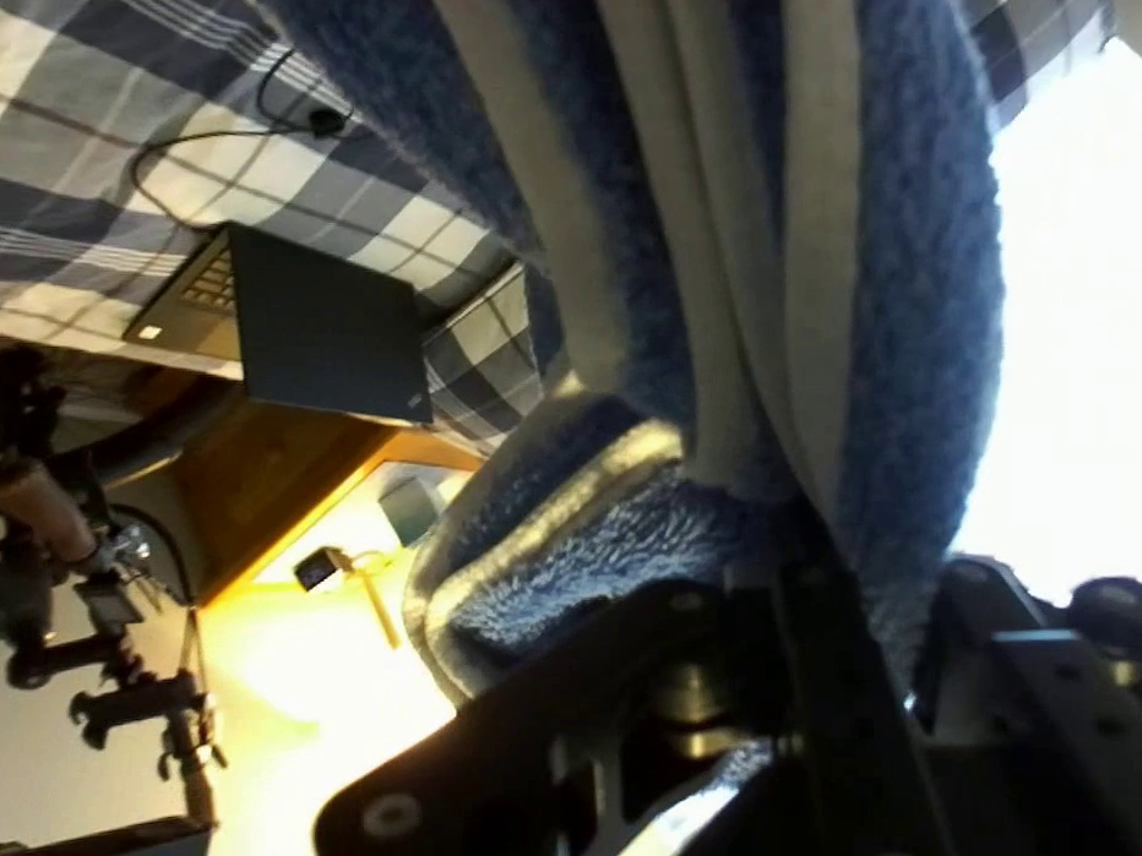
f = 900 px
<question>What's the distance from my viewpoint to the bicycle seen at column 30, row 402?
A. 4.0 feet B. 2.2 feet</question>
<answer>A</answer>
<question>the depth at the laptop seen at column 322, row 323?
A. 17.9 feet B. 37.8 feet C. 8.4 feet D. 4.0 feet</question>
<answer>D</answer>
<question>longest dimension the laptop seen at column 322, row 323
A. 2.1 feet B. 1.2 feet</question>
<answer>B</answer>
